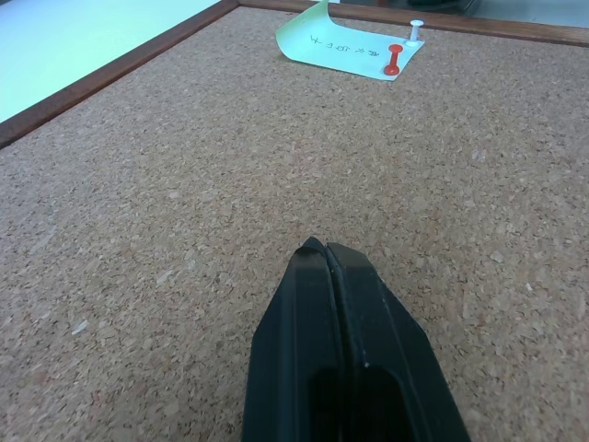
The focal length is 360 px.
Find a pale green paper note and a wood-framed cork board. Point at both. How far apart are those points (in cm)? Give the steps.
Pale green paper note: at (346, 52), depth ≈ 19.8 cm
Wood-framed cork board: at (183, 213), depth ≈ 12.8 cm
Difference across the image ≈ 11.4 cm
Depth difference = 19.8 − 12.8 = 7.0 cm
Straight-line distance = √(difference across the image² + depth difference²) = √(11.4² + 7.0²) = 13.4 cm
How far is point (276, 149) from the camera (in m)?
0.147
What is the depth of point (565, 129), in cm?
14.1
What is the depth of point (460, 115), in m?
0.152
